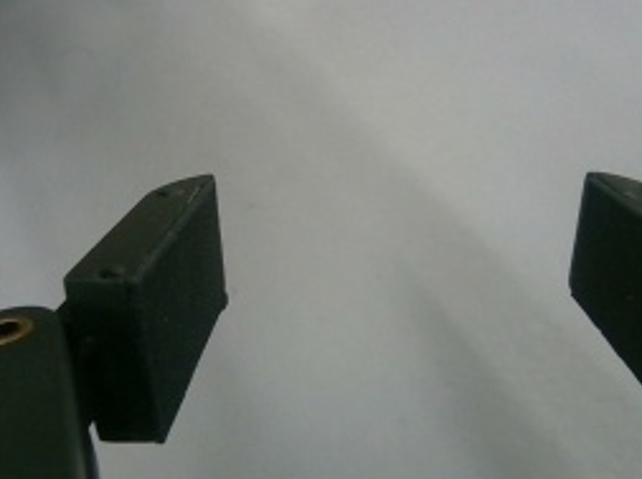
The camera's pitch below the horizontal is 58 degrees.
